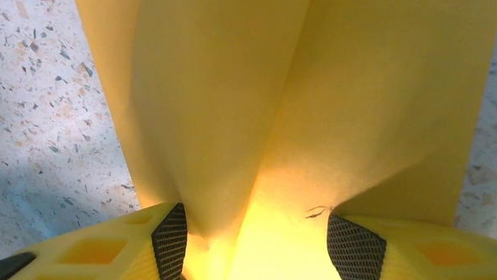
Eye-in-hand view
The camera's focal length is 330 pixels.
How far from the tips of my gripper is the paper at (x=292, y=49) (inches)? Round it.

2 inches.

